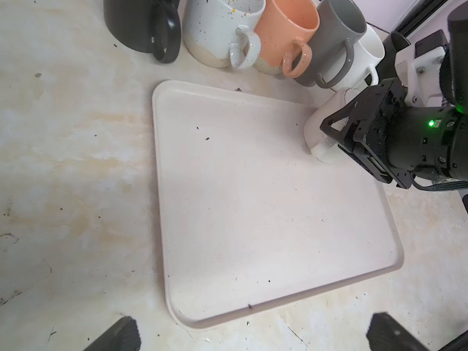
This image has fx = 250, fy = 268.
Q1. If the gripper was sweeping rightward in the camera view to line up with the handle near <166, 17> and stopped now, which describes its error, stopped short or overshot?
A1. overshot

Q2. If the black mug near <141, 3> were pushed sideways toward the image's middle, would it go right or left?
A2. right

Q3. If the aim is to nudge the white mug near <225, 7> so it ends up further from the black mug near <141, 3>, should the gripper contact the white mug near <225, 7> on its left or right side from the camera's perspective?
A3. left

